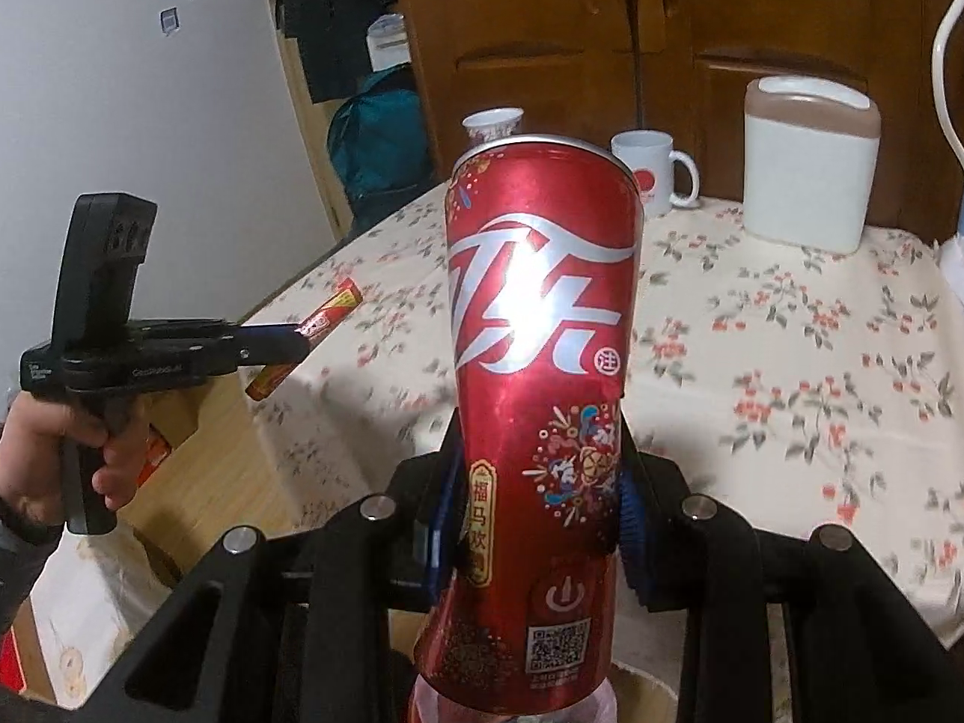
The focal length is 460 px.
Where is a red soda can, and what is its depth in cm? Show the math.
Position in the image: (537, 382)
Edges: (459, 422), (621, 431)
Size in pixels = sqrt((621 - 459)**2 + (431 - 422)**2) = 162 px
True size ~ 3.4 cm
Distance from the camera = focal length * true size / size in pixels = 460 * 3.4 / 162 = 9.7 cm
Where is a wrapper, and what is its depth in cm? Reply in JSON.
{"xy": [328, 318], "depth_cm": 26.2}
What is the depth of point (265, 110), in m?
1.70
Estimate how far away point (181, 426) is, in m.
1.31
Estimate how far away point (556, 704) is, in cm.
7.6
